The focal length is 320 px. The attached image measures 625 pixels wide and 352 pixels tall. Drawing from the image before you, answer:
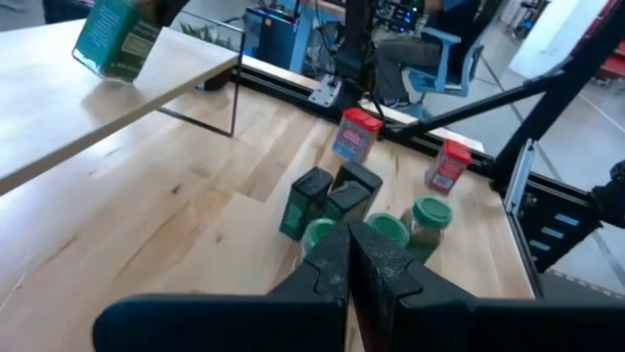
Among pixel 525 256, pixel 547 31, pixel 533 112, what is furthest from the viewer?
pixel 547 31

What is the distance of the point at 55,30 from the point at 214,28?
0.628 feet

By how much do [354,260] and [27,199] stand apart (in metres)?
0.435

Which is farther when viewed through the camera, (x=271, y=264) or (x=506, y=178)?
(x=506, y=178)

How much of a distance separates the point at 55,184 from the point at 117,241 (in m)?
0.124

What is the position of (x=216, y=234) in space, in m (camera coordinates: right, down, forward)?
(-0.121, 0.068, 0.389)

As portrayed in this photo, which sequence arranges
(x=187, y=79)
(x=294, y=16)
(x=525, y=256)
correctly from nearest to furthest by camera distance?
1. (x=187, y=79)
2. (x=525, y=256)
3. (x=294, y=16)

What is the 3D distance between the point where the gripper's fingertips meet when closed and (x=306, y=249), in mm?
180

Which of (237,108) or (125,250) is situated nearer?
(125,250)

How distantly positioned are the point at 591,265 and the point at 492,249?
2.085 m

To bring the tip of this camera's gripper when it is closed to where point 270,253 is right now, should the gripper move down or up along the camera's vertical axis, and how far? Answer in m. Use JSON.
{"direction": "down", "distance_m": 0.073}

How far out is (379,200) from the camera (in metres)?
0.526

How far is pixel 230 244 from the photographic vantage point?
0.382 metres

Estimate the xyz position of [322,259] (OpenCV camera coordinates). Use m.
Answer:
(0.002, 0.019, 0.074)

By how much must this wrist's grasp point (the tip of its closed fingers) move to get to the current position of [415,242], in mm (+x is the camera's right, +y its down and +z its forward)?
(107, 54, 258)

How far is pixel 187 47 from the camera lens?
1.439ft

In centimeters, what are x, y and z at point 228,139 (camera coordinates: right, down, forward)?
(-15.0, -6.9, 55.0)

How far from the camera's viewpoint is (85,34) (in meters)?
0.287

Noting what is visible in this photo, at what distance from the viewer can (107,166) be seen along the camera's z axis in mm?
429

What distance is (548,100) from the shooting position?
58.5 centimetres

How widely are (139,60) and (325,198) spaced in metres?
0.247

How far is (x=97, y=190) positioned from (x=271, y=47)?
225.5cm

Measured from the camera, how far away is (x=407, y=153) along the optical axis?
68.2 centimetres

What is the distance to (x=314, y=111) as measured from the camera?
709 mm

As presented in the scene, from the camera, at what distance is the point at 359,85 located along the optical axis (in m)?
0.651

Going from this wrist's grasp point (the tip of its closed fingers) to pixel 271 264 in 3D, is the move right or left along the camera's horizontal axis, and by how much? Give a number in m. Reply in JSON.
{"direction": "left", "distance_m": 0.061}

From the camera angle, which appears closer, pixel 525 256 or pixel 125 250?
pixel 125 250
